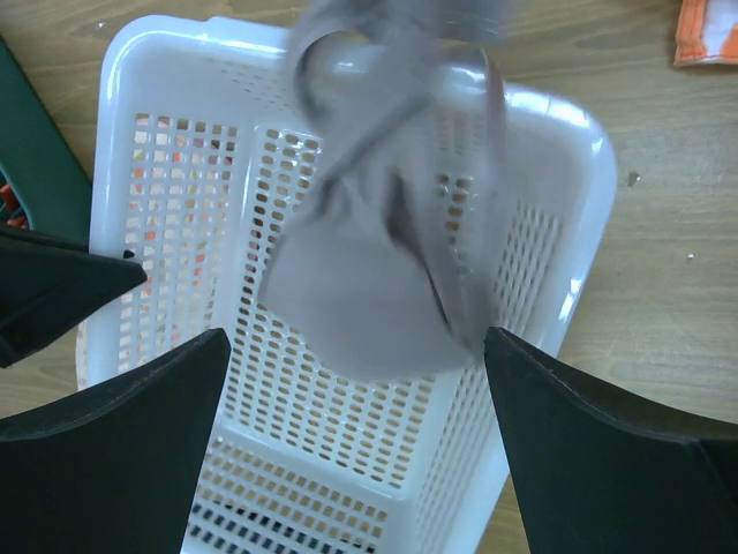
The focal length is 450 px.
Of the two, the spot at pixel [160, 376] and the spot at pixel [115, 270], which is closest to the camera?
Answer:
The spot at pixel [160, 376].
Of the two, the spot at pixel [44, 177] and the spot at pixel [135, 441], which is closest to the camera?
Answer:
The spot at pixel [135, 441].
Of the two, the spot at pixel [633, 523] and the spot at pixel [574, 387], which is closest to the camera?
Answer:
The spot at pixel [633, 523].
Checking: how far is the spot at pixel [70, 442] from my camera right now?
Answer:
About 7.3 cm.
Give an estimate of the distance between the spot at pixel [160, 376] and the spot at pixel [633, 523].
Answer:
About 9.6 cm.
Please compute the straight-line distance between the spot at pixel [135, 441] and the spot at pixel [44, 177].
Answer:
About 42.8 cm.
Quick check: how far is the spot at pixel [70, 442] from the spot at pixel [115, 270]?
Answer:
About 22.4 cm.
